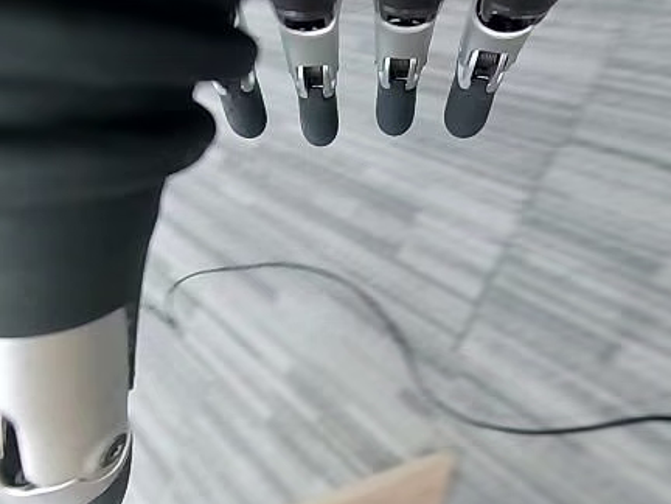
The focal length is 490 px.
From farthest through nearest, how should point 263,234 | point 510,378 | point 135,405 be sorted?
point 135,405, point 263,234, point 510,378

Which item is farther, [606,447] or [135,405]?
[135,405]

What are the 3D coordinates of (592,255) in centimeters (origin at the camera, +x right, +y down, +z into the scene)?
(34.0, 0.5, 68.4)

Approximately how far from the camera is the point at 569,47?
2.459 feet

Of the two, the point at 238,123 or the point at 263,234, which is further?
the point at 263,234

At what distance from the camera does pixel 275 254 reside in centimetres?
99.6

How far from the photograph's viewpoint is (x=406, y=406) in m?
0.79

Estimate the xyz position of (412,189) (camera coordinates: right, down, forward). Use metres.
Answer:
(0.129, -0.108, 0.848)

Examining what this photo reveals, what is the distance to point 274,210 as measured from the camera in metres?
1.02

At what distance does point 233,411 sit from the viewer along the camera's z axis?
1.00m

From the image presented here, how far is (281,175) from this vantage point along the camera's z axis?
102.3cm

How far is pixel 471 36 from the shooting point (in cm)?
14.0

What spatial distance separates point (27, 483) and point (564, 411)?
0.69 m

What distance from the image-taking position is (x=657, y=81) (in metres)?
0.68

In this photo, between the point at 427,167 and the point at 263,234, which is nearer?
the point at 427,167

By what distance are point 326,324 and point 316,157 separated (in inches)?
13.04

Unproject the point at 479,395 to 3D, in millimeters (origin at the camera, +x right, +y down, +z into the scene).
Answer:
(205, 207, 730)

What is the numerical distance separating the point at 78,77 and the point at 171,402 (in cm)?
118.0

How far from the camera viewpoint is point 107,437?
97 mm

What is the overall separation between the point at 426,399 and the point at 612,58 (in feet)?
1.82

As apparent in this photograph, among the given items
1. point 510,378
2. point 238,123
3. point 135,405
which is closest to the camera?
point 238,123

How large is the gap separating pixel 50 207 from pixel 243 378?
996 millimetres

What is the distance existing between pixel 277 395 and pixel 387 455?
0.25 meters
